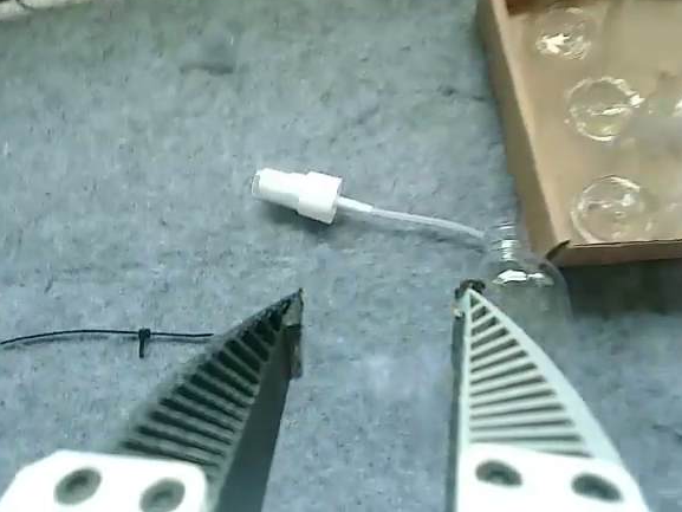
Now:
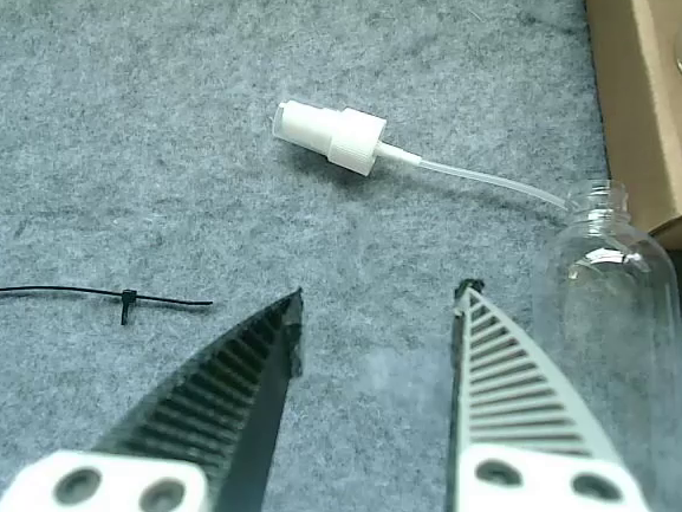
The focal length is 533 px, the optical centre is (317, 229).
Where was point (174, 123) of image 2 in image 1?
[171, 190]
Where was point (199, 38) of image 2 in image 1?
[186, 120]
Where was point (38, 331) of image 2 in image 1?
[70, 368]
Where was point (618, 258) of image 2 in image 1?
[522, 277]
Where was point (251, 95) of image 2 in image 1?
[232, 164]
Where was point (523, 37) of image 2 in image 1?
[445, 104]
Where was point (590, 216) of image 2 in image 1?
[503, 245]
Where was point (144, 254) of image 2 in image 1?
[155, 299]
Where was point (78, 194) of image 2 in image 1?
[96, 253]
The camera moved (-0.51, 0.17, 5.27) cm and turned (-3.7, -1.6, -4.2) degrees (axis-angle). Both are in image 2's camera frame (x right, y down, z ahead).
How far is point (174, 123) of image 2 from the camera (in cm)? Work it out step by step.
Match in image 1: (171, 190)
Lens distortion: small
Corrected for the turn = (171, 190) rotated by (3.7, 1.6, 4.2) degrees = (190, 146)
Parallax in y = 146 - 123 = 23 px
Pixels from centre = 146 - 229 = -83 px
Depth = (focal length · move down - pixels from centre · move ahead) / parallax = (533 · 0.17 - (-83) · 5.27) / 23 = (90.61 - (-437.41)) / 23 = 528.02 / 23 = 23.0 cm
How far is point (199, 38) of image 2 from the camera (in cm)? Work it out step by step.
Match in image 1: (186, 120)
Lens distortion: small
Corrected for the turn = (186, 120) rotated by (3.7, 1.6, 4.2) degrees = (209, 76)
Parallax in y = 76 - 38 = 38 px
Pixels from centre = 76 - 229 = -153 px
Depth = (focal length · move down - pixels from centre · move ahead) / parallax = (533 · 0.17 - (-153) · 5.27) / 38 = (90.61 - (-806.31)) / 38 = 896.92 / 38 = 23.6 cm
